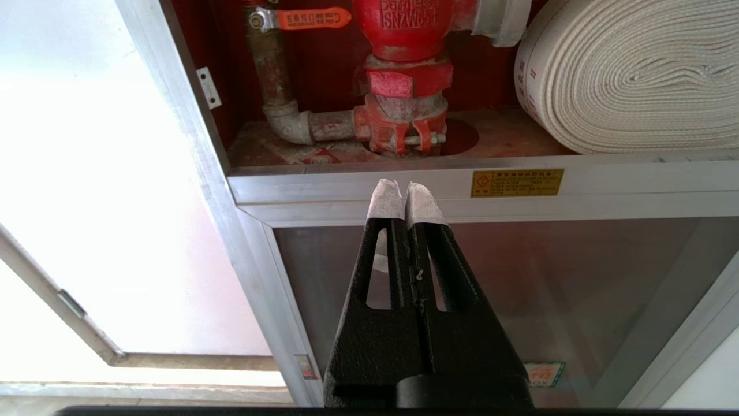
The distance from the camera to the valve at (405, 23) is 0.34 m.
Looking through the camera, the yellow plate at (516, 183) is about 0.39 m away.
The segment joining the yellow plate at (516, 183) and the valve at (405, 23) has a length of 0.19 m.
Point (538, 290) and point (706, 139) differ in depth, and the closer of them is point (706, 139).
The z-distance from the camera to the dark pane at (548, 289) is 0.50 m.
Of point (702, 88) and point (527, 275), the more remote from the camera is point (527, 275).
Checking point (635, 267) against point (210, 345), the farther from the camera turns out to be point (210, 345).
